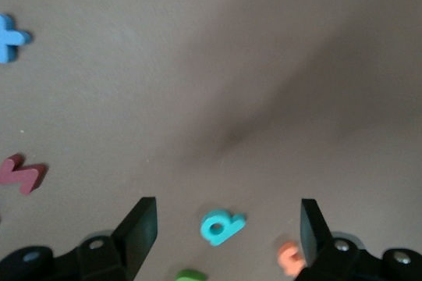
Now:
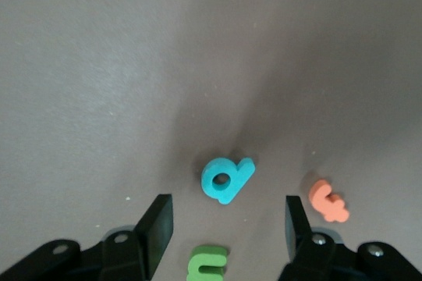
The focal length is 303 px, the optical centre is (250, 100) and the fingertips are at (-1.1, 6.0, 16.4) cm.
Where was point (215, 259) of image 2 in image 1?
out of view
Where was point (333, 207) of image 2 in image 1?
[294, 265]
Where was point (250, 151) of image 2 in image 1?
[243, 208]
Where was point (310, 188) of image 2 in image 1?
[279, 247]
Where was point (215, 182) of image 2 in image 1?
[210, 229]
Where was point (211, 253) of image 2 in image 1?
[195, 278]
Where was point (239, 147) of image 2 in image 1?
[235, 204]
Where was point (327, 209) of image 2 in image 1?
[288, 266]
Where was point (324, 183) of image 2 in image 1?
[291, 246]
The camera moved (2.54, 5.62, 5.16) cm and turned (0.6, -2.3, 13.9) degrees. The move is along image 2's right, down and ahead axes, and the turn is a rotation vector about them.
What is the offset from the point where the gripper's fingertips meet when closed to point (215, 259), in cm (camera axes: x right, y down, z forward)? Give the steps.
Same point in image 1: out of view, so can't triangulate
Depth by eye ≈ 19.2 cm
Right of the camera = (x - centre x) * depth / focal length = (215 - 250) * 19.2 / 303 = -2.2 cm
Down from the camera = (y - centre y) * depth / focal length = (259 - 100) * 19.2 / 303 = 10.1 cm
From the fingertips = (right, down, depth) - fingertips = (-2.2, 10.1, 19.2) - (-1.1, 6.0, 16.4) = (-1.1, 4.1, 2.8) cm
Is that point where the fingertips would close? no
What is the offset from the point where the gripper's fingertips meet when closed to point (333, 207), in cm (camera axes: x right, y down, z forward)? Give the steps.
Same point in image 1: (294, 265)
Lens distortion: small
With the camera's turn undone = (294, 265) rotated by (-0.6, 2.3, -13.9) degrees = (346, 254)
Shift in y = 254 - 207 = 47 px
Pixels from centre = 254 - 100 = 154 px
Depth = (focal length * move down - pixels from centre * move ahead) / shift = (303 * 5.62 - 154 * 5.16) / 47 = (1702.86 - 794.64) / 47 = 908.22 / 47 = 19.3 cm
Right of the camera = (x - centre x) * depth / focal length = (333 - 250) * 19.3 / 303 = 5.3 cm
Down from the camera = (y - centre y) * depth / focal length = (207 - 100) * 19.3 / 303 = 6.8 cm
From the fingertips = (right, down, depth) - fingertips = (5.3, 6.8, 19.3) - (-1.1, 6.0, 16.4) = (6.4, 0.8, 2.9) cm
Is that point where the fingertips would close? no
